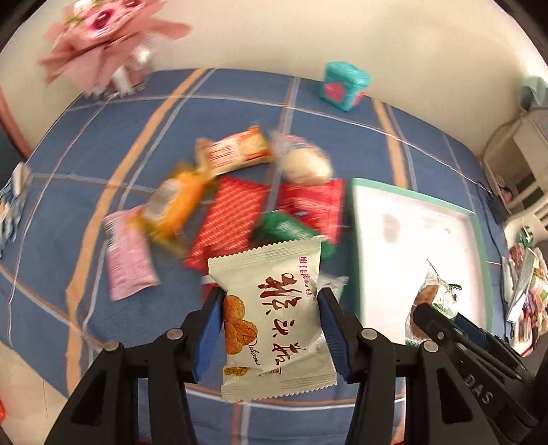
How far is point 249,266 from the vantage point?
0.387 ft

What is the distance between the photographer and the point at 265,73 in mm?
425

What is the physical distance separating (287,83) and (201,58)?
0.798 ft

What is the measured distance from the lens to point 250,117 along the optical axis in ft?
1.099

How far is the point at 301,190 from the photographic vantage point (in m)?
0.226

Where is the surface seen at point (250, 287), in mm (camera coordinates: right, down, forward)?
(-12, 34, 110)

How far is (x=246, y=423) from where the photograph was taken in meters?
0.149

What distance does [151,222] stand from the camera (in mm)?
195

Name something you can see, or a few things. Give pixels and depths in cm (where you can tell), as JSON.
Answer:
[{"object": "tray", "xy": [476, 234]}, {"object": "blue plaid tablecloth", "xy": [134, 134], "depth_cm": 30.0}, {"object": "red heart", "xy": [334, 93], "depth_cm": 36.6}]

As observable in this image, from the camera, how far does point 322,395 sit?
0.170 meters

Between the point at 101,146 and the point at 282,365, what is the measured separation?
42.2 centimetres

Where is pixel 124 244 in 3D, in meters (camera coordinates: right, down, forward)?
(-0.153, 0.021, 0.186)

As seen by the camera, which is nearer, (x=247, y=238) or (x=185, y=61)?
(x=247, y=238)

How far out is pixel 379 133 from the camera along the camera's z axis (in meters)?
0.366

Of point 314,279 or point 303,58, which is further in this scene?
point 303,58

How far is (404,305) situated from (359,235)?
0.112 meters

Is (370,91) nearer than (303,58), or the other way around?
(303,58)

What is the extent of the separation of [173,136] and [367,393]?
0.367 meters
